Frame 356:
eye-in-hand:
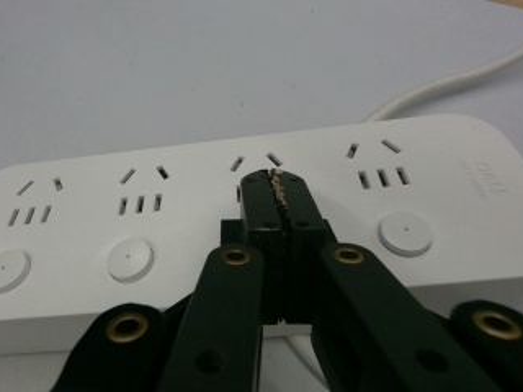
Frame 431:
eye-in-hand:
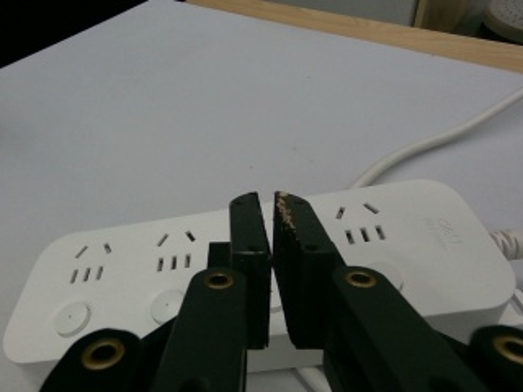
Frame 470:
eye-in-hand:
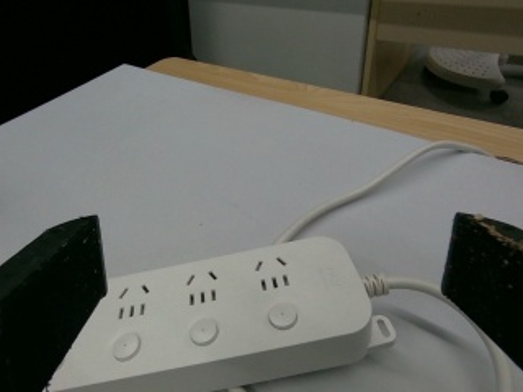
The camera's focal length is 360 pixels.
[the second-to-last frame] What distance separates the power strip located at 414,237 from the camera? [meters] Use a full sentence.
The range from the camera to the power strip located at 414,237 is 0.148 metres.
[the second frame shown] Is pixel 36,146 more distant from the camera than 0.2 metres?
Yes.
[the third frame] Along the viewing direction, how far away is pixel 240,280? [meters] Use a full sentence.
Pixel 240,280 appears at a camera distance of 0.205 metres.
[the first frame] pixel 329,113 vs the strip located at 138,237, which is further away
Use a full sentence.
Ranking pixel 329,113 and the strip located at 138,237 by depth, the farther comes out as pixel 329,113.
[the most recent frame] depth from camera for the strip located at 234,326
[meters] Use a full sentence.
The camera is separated from the strip located at 234,326 by 0.183 metres.
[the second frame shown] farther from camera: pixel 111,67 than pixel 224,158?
Yes.
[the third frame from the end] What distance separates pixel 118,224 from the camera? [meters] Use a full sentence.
Measured from the camera, pixel 118,224 is 0.115 metres away.
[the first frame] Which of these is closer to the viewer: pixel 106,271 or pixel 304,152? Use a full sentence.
Of pixel 304,152 and pixel 106,271, the one nearer the lens is pixel 106,271.
